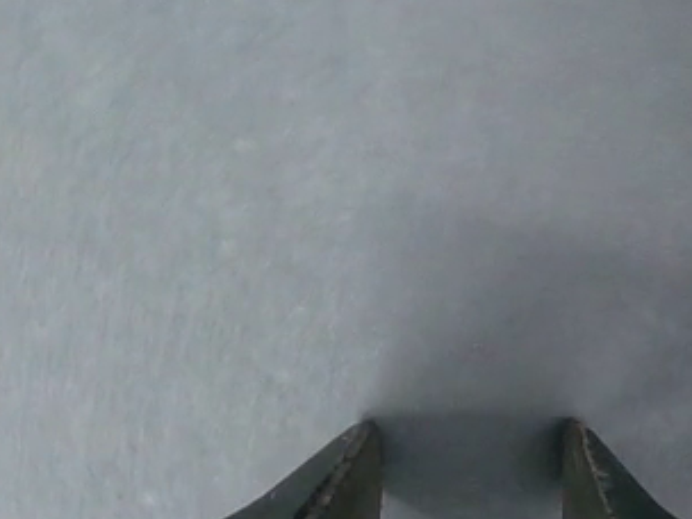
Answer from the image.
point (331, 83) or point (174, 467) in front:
point (331, 83)
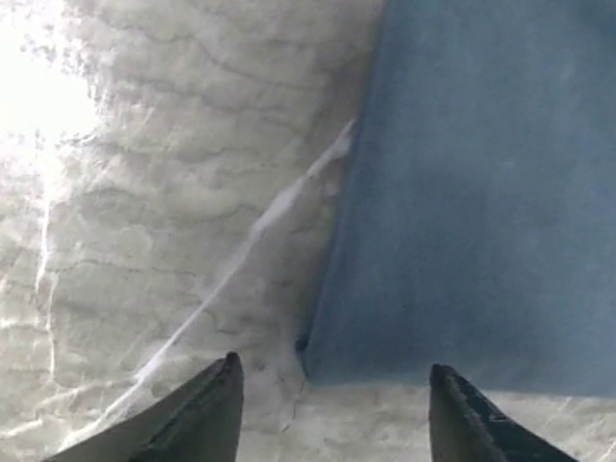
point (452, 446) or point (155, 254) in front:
point (452, 446)
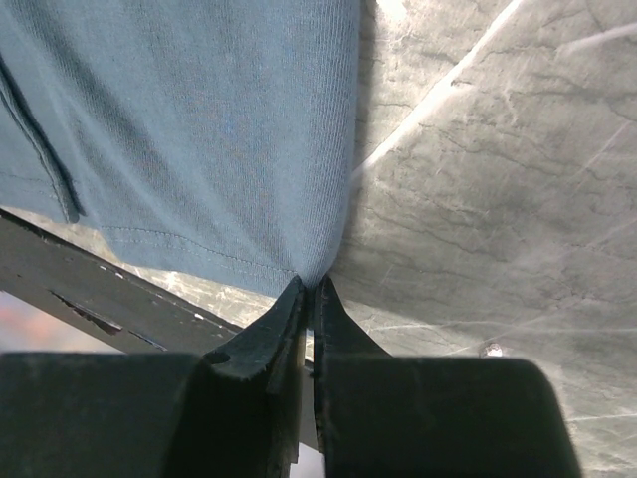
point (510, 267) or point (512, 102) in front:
point (512, 102)
